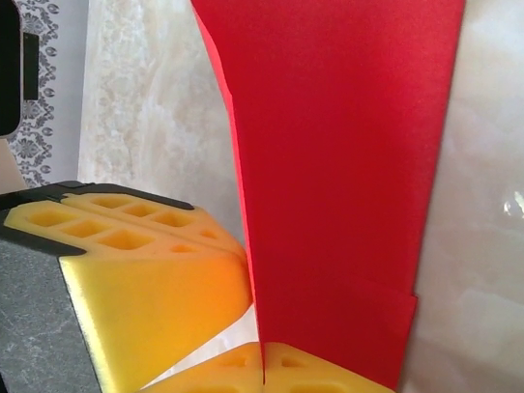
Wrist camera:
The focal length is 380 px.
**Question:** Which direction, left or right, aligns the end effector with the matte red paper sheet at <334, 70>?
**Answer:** right

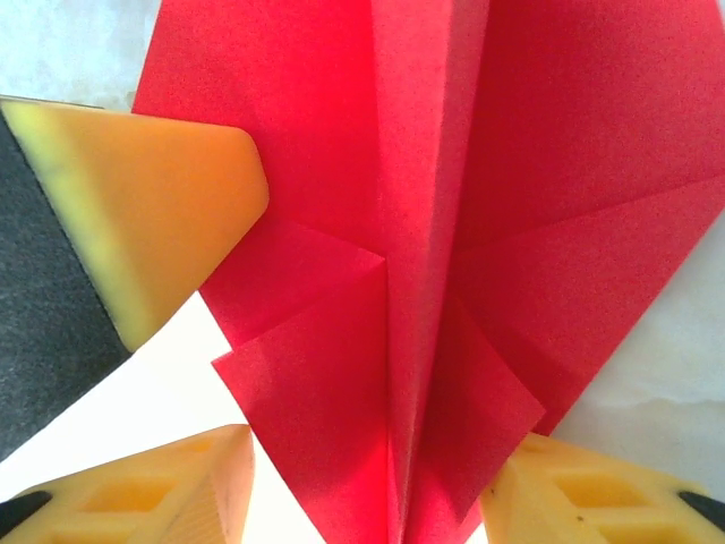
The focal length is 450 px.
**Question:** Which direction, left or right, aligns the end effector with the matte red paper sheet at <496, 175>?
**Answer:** right

